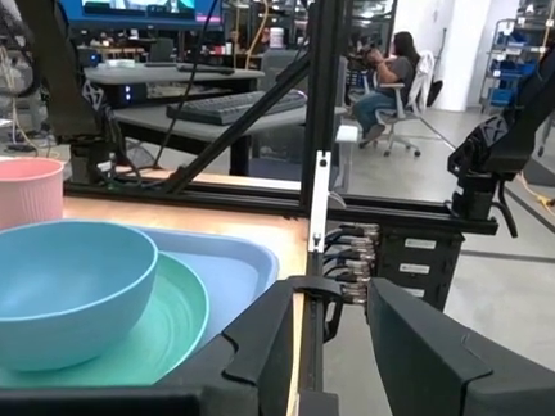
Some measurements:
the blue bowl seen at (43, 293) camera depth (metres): 0.355
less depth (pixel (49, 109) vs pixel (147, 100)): pixel (49, 109)
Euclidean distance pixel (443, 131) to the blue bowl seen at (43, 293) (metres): 5.533
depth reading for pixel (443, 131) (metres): 5.267
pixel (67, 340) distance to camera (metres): 0.266
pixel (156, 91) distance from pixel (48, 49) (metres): 0.630
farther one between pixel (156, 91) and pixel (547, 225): pixel (547, 225)
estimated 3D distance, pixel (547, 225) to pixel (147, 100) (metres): 3.043
